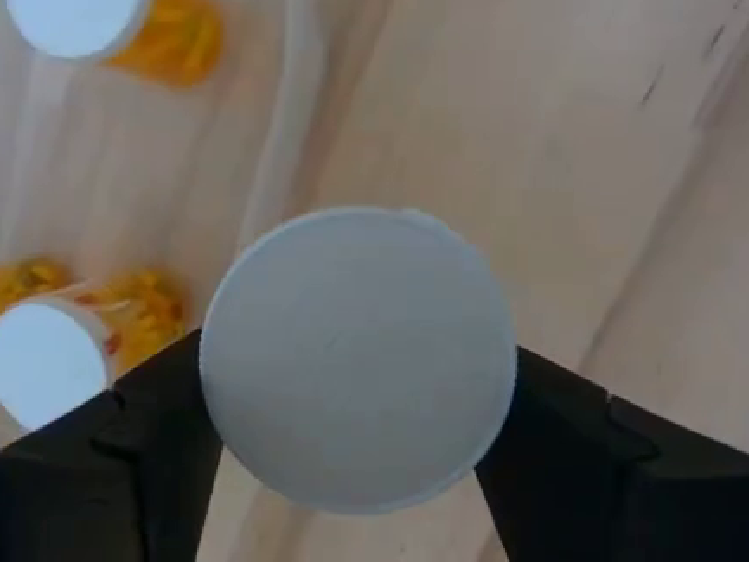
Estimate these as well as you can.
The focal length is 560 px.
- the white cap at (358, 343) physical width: 5 cm.
